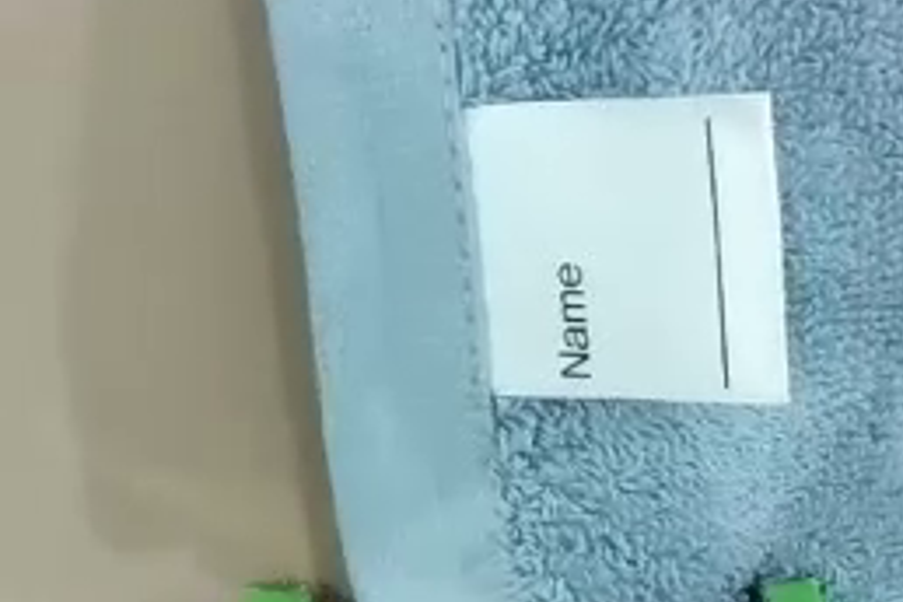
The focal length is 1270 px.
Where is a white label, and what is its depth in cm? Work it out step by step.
Location: (631, 253)
Edge pixels: (621, 98), (633, 402)
Apparent span = sqrt((633 - 621)^2 + (402 - 98)^2) = 304 px
True span ≈ 3.3 cm
Distance from the camera = focal length * true span / apparent span = 1270 * 3.3 / 304 = 13.8 cm
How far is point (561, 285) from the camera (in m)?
0.13
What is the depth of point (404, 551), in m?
0.15
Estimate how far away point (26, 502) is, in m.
0.14
